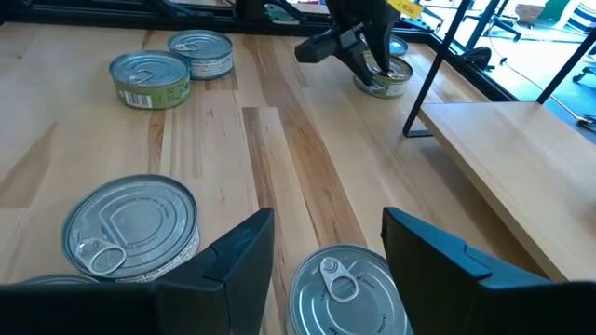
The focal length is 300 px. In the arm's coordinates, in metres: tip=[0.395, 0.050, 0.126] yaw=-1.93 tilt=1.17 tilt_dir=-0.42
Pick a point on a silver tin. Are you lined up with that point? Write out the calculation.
Silver tin: pixel (360, 310)
Where the gripper would land if it went straight down: (298, 325)
Error right in the image ≈ 0.041 m
Error up in the image ≈ 0.011 m
Image right, in the arm's axes = (cos(yaw), sin(yaw)) = (cos(-1.93), sin(-1.93)) = (-0.352, -0.936)
Image up, in the arm's axes = (-sin(yaw), cos(yaw)) = (0.936, -0.352)
Move = error right · image right + error up · image up = 0.041 · (-0.352, -0.936) + 0.011 · (0.936, -0.352) = (-0.004, -0.042) m
Target = tip + move = (0.395, 0.050) + (-0.004, -0.042) = (0.391, 0.008) m
Length of the move = √((-0.004)² + (-0.042)²) = 0.042 m
Lined up (within 0.02 m)? 0.042 ≥ 0.02, so no
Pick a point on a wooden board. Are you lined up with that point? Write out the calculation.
Wooden board: pixel (524, 157)
Where the gripper would land if it went straight down: (298, 325)
Error right in the image ≈ 0.238 m
Error up in the image ≈ 0.173 m
Image right, in the arm's axes = (cos(yaw), sin(yaw)) = (cos(-1.93), sin(-1.93)) = (-0.352, -0.936)
Image up, in the arm's axes = (-sin(yaw), cos(yaw)) = (0.936, -0.352)
Move = error right · image right + error up · image up = 0.238 · (-0.352, -0.936) + 0.173 · (0.936, -0.352) = (0.078, -0.284) m
Target = tip + move = (0.395, 0.050) + (0.078, -0.284) = (0.473, -0.234) m
Length of the move = √(0.078² + (-0.284)²) = 0.295 m
Lined up (within 0.02 m)? 0.295 ≥ 0.02, so no
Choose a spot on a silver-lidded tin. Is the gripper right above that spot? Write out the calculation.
Silver-lidded tin: pixel (128, 235)
Where the gripper would land if it went straight down: (298, 325)
Error right in the image ≈ -0.118 m
Error up in the image ≈ 0.050 m
Image right, in the arm's axes = (cos(yaw), sin(yaw)) = (cos(-1.93), sin(-1.93)) = (-0.352, -0.936)
Image up, in the arm's axes = (-sin(yaw), cos(yaw)) = (0.936, -0.352)
Move = error right · image right + error up · image up = -0.118 · (-0.352, -0.936) + 0.050 · (0.936, -0.352) = (0.088, 0.093) m
Target = tip + move = (0.395, 0.050) + (0.088, 0.093) = (0.483, 0.143) m
Length of the move = √(0.088² + 0.093²) = 0.128 m
Lined up (within 0.02 m)? 0.128 ≥ 0.02, so no
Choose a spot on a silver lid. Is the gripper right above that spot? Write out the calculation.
Silver lid: pixel (147, 68)
Where the gripper would land if it went straight down: (298, 325)
Error right in the image ≈ -0.184 m
Error up in the image ≈ 0.268 m
Image right, in the arm's axes = (cos(yaw), sin(yaw)) = (cos(-1.93), sin(-1.93)) = (-0.352, -0.936)
Image up, in the arm's axes = (-sin(yaw), cos(yaw)) = (0.936, -0.352)
Move = error right · image right + error up · image up = -0.184 · (-0.352, -0.936) + 0.268 · (0.936, -0.352) = (0.316, 0.078) m
Target = tip + move = (0.395, 0.050) + (0.316, 0.078) = (0.711, 0.128) m
Length of the move = √(0.316² + 0.078²) = 0.325 m
Lined up (within 0.02 m)? 0.325 ≥ 0.02, so no
